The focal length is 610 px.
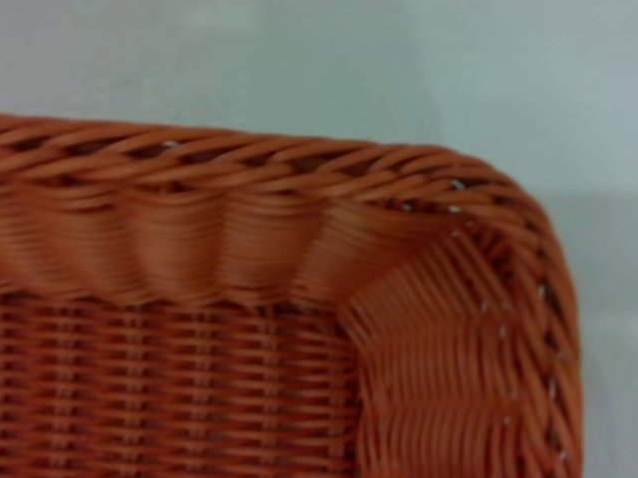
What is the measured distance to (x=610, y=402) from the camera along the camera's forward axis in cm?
26.4

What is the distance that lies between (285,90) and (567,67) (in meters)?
0.12

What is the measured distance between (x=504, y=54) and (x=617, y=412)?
0.16 meters

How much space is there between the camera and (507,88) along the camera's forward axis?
0.26m

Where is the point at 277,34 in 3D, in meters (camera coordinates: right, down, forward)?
(-0.017, -0.084, 0.251)

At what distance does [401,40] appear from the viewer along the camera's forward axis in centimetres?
25.5

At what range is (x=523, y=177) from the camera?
0.856 ft

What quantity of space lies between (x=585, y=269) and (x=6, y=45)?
0.849 ft

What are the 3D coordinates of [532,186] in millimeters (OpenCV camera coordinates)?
(91, -23, 261)

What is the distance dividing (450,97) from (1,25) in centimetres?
18.6

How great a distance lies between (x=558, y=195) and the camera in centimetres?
26.3

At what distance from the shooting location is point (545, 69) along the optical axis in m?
0.27

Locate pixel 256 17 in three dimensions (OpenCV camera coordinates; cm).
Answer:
(-2.6, -9.2, 25.4)

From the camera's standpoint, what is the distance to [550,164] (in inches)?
10.36

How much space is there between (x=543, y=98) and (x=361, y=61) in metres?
0.08

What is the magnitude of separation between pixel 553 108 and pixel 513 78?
0.02m

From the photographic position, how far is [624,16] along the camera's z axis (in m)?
0.28

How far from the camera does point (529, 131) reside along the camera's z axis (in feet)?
0.86
